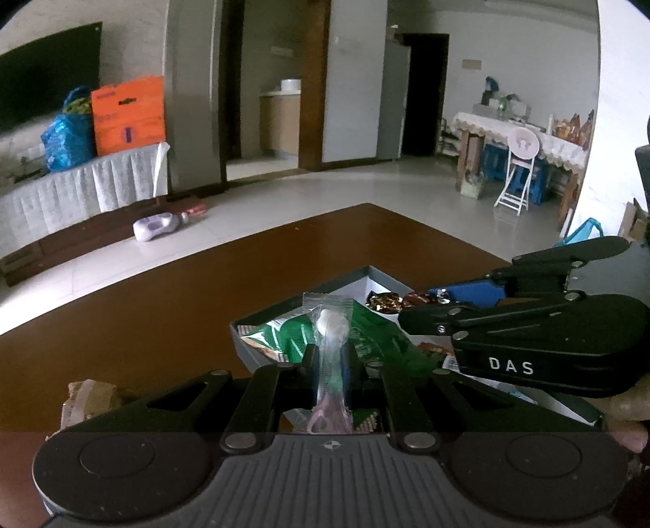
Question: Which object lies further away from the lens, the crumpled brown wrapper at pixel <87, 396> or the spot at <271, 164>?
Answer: The spot at <271, 164>

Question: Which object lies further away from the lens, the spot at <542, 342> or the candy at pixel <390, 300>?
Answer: The candy at pixel <390, 300>

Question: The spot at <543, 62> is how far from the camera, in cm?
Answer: 243.1 centimetres

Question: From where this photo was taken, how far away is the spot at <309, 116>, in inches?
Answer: 97.2 inches

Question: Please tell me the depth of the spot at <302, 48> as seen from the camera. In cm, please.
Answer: 303.3 centimetres

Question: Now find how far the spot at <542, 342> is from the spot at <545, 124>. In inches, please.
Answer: 169.8 inches

